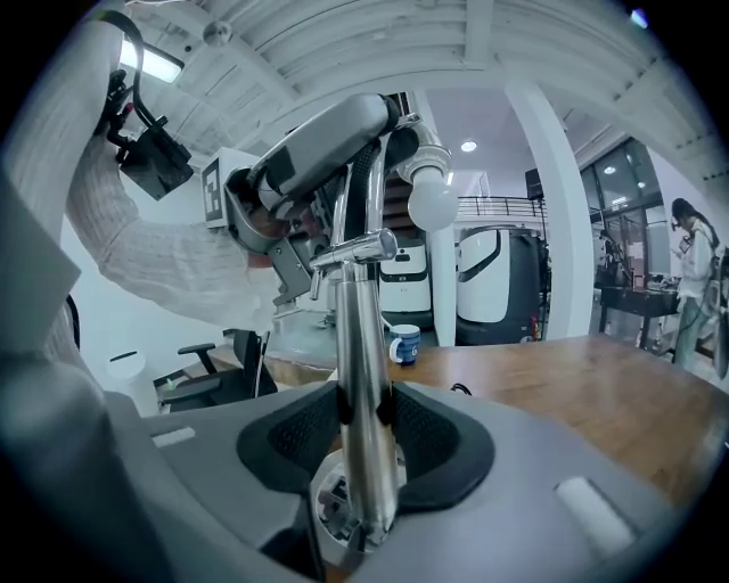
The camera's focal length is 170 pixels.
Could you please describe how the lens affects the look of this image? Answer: The image has a strong fisheye distortion, with curved lines and dark corners.
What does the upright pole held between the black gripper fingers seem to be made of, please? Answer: Shiny, silver-coloured metal
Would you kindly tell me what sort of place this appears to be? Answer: It appears to be an indoor workshop or robotics lab with white beams on the ceiling.
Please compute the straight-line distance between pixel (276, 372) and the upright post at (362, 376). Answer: They're about 183 cm apart.
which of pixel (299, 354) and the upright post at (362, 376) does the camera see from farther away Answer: Pixel (299, 354), it's more distant.
